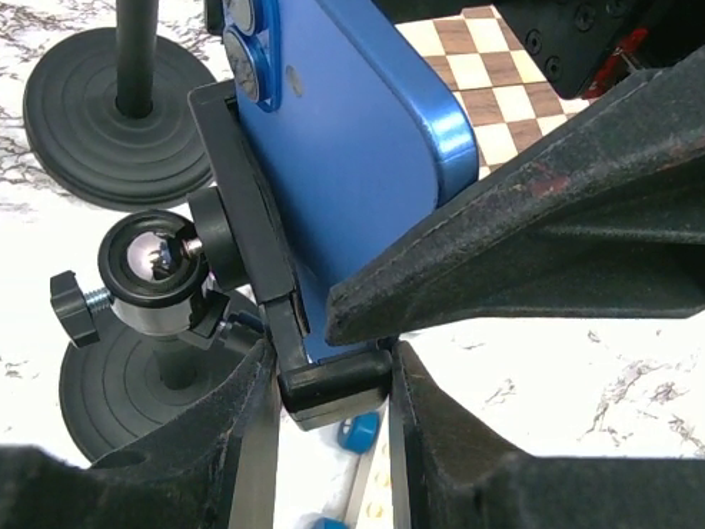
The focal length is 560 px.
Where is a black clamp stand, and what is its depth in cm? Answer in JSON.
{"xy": [109, 126], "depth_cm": 30.6}
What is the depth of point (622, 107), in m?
0.072
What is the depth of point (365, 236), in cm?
10.5
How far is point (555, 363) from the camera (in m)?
0.403
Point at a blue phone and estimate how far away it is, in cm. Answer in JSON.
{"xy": [363, 142], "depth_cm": 9.1}
